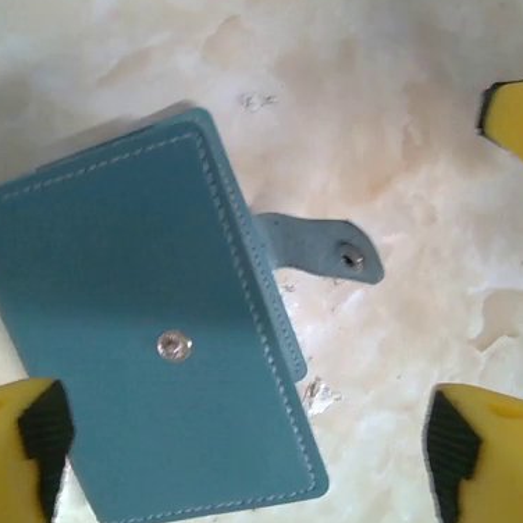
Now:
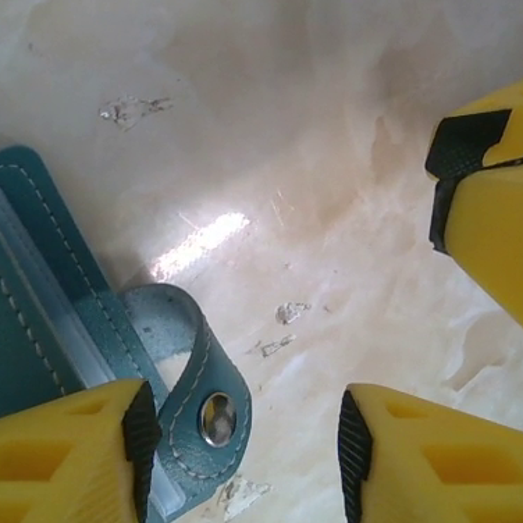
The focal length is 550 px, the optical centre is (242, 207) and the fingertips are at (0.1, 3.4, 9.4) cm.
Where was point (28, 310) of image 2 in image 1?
[218, 184]
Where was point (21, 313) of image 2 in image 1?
[214, 185]
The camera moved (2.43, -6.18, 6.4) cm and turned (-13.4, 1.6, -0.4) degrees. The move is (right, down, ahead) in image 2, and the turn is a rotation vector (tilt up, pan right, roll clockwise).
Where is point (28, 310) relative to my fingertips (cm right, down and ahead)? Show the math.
In image 1: (218, 184)
Lens distortion: small
With the camera's turn undone = (218, 184) rotated by (13.4, -1.6, 0.4) degrees = (202, 51)
Shift in y = 51 - 310 = -259 px
Pixels from centre = 51 - 207 = -156 px
Depth = (focal length · move down - pixels from centre · move ahead) / shift = (550 · (-6.18) - (-156) · 6.4) / (-259) = (-3399 - (-998.4)) / (-259) = -2400.6 / (-259) = 9.3 cm
Right of the camera = (x - centre x) · depth / focal length = (28 - 242) · 9.3 / 550 = -3.6 cm
Down from the camera = (y - centre y) · depth / focal length = (310 - 207) · 9.3 / 550 = 1.7 cm
From the fingertips = (right, down, depth) - fingertips = (-3.6, 1.7, 9.3) - (0.1, 3.4, 9.4) = (-3.7, -1.7, -0.1) cm
Would closing now pinch that exact spot? maybe
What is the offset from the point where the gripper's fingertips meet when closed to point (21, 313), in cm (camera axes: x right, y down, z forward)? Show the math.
In image 1: (214, 185)
Lens distortion: small
With the camera's turn undone = (214, 185) rotated by (13.4, -1.6, 0.4) degrees = (198, 52)
Shift in y = 52 - 313 = -261 px
Pixels from centre = 52 - 207 = -155 px
Depth = (focal length · move down - pixels from centre · move ahead) / shift = (550 · (-6.18) - (-155) · 6.4) / (-261) = (-3399 - (-992)) / (-261) = -2407 / (-261) = 9.2 cm
Right of the camera = (x - centre x) · depth / focal length = (21 - 242) · 9.2 / 550 = -3.7 cm
Down from the camera = (y - centre y) · depth / focal length = (313 - 207) · 9.2 / 550 = 1.8 cm
From the fingertips = (right, down, depth) - fingertips = (-3.7, 1.8, 9.2) - (0.1, 3.4, 9.4) = (-3.8, -1.6, -0.2) cm
Would closing now pinch that exact spot? maybe
